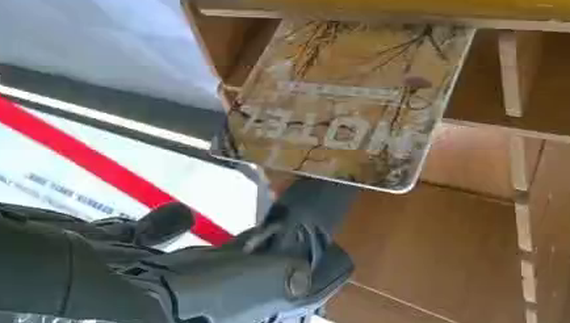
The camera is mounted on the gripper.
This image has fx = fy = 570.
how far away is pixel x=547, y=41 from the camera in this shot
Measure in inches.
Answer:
5.9 in
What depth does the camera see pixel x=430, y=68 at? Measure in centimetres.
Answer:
12.7 cm
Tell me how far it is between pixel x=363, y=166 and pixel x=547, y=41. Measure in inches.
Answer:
2.7 in
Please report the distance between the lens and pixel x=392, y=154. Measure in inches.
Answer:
4.6 in
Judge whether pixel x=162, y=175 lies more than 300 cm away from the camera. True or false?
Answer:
true
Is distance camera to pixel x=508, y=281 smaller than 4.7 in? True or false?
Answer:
false
